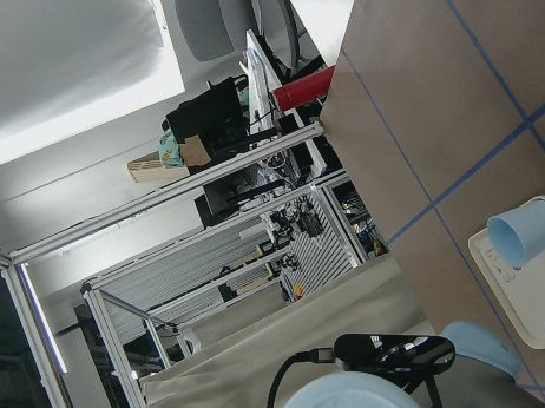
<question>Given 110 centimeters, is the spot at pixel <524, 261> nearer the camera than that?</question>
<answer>yes</answer>
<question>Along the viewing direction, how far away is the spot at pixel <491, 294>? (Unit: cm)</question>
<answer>around 102.7 centimeters</answer>
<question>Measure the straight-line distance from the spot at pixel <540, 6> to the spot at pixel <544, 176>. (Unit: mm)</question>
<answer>around 234 millimeters</answer>
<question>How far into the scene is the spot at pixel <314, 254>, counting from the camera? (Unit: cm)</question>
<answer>around 269.8 centimeters</answer>
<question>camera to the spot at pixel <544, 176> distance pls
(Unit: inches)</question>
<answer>around 28.8 inches</answer>
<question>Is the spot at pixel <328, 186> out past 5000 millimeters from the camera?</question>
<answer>no</answer>
